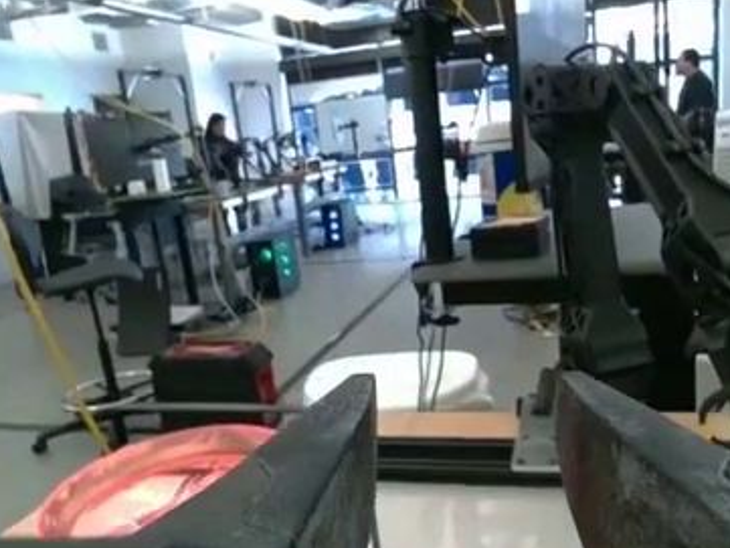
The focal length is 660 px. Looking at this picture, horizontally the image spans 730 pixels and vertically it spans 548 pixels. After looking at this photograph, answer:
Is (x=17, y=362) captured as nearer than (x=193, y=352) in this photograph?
No

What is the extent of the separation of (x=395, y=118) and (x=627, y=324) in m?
4.833

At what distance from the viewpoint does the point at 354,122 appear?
5288 millimetres

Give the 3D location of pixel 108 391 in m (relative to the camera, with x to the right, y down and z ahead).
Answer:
(-1.167, 0.537, 3.036)

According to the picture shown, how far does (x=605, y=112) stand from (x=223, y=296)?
3872mm

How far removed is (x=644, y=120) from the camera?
19.70 inches

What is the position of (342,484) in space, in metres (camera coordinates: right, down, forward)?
(-0.003, 0.025, 0.077)

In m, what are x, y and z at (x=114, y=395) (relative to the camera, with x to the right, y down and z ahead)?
(-1.137, 0.554, 3.028)

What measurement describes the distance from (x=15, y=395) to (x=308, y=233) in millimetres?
2572

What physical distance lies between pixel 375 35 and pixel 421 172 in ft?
15.349

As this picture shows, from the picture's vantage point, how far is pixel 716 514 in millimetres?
58

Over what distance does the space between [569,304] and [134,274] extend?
2.655 m

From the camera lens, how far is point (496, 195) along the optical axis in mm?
1157

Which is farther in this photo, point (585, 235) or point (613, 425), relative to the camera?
point (585, 235)

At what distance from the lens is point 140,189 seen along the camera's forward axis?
3933 millimetres

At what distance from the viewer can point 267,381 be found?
2630 mm

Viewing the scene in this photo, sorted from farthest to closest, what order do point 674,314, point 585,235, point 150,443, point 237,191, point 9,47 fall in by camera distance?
point 9,47, point 237,191, point 674,314, point 585,235, point 150,443

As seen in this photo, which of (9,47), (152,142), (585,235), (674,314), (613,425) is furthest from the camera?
(9,47)

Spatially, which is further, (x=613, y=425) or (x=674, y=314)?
(x=674, y=314)

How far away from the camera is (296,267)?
4.916 meters

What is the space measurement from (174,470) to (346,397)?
38.0cm

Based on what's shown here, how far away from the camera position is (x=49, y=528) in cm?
37.3

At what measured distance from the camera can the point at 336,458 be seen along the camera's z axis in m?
0.075
